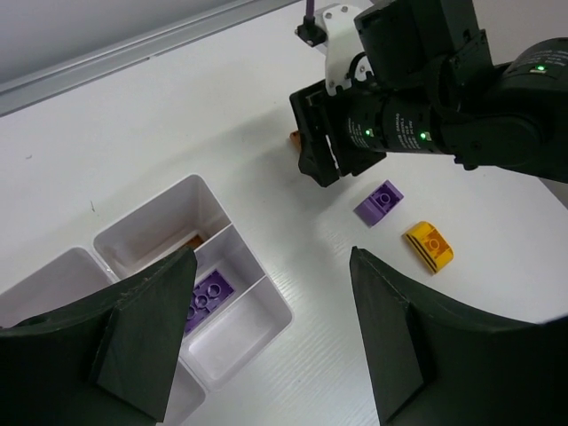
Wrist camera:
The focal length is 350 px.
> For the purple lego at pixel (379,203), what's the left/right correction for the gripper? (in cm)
right by 12.5 cm
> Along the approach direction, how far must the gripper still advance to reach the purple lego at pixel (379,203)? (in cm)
21.1 cm
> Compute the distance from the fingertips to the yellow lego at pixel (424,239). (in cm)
33.9 cm
